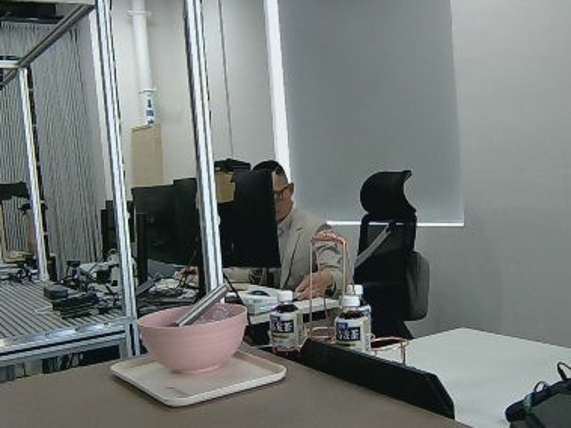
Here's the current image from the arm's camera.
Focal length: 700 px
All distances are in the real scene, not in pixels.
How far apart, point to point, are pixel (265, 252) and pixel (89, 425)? 1.26 m
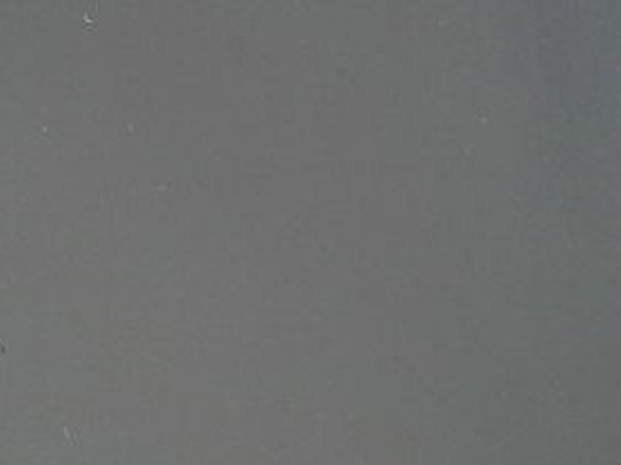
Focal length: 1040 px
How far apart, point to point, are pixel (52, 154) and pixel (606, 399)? 0.21 m
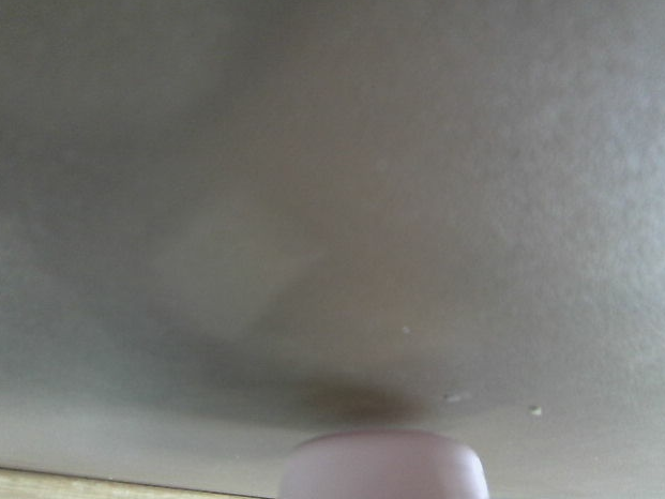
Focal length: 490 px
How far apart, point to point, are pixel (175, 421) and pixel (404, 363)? 0.09 m
